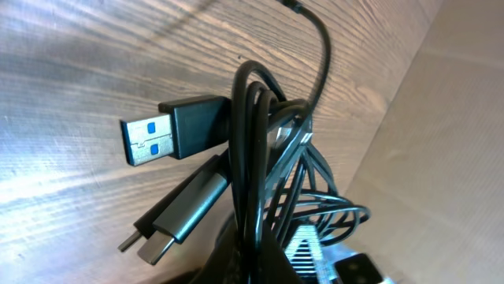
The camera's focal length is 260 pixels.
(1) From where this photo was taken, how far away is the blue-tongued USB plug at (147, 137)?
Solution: 88 mm.
